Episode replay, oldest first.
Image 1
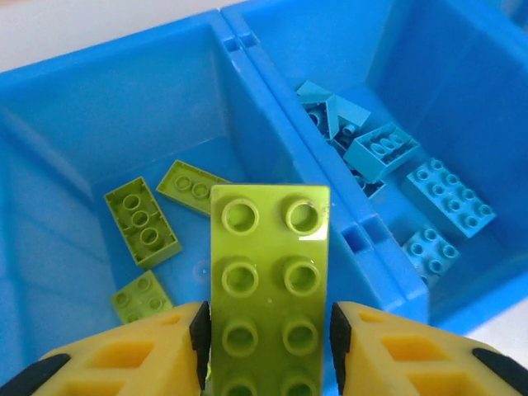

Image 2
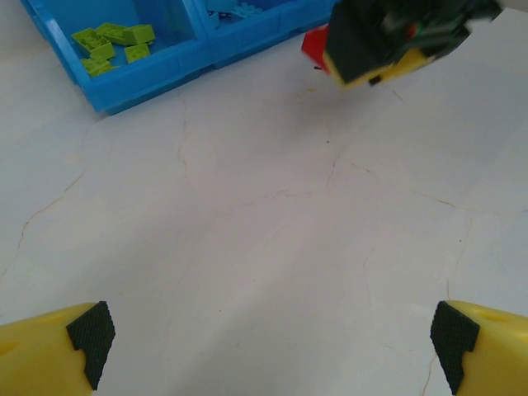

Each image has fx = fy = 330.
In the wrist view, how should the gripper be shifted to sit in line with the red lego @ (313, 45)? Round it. 4 centimeters right / 7 centimeters up.
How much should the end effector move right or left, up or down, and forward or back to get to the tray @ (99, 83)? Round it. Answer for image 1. 10 centimeters left / 5 centimeters up / 14 centimeters forward.
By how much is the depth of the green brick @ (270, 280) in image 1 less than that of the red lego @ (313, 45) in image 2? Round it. 21 centimeters.
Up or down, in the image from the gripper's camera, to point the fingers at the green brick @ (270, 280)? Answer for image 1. Up.
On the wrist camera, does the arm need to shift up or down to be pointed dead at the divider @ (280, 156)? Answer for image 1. Up.
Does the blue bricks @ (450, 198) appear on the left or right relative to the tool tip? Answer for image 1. Right.
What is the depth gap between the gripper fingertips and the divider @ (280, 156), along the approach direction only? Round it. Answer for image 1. 9 centimeters.
